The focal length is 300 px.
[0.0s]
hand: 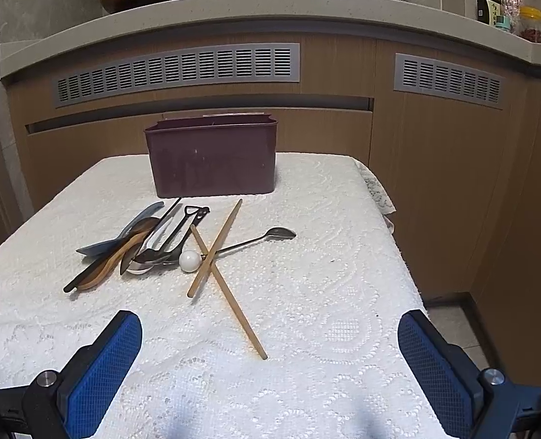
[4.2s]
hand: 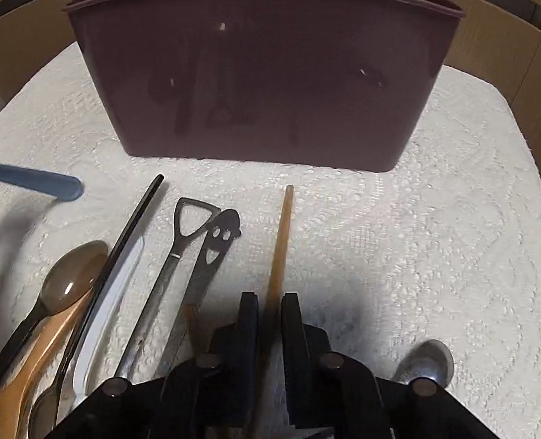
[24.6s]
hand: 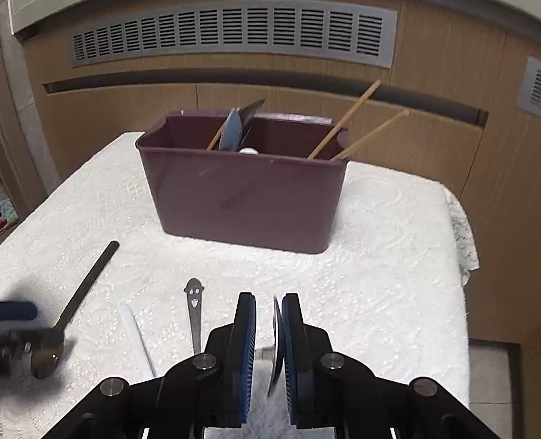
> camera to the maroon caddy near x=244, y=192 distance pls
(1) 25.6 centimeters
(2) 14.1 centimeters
(1)
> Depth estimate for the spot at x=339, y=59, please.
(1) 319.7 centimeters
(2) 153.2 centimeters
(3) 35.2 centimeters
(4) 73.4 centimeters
(3)
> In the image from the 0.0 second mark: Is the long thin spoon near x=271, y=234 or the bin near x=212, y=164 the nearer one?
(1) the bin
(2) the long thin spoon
(2)
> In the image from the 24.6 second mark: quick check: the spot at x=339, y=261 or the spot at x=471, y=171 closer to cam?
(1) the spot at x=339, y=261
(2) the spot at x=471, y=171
(1)
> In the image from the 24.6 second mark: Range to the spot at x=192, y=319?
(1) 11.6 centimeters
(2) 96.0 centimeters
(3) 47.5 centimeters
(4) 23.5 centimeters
(4)
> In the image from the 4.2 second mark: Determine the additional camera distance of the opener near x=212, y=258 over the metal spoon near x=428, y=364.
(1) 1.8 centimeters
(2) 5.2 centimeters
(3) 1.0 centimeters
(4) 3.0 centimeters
(4)
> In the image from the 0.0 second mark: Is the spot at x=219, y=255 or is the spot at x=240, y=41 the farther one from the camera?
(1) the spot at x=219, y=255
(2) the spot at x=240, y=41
(2)
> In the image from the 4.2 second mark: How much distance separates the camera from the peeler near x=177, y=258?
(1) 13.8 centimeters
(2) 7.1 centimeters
(1)
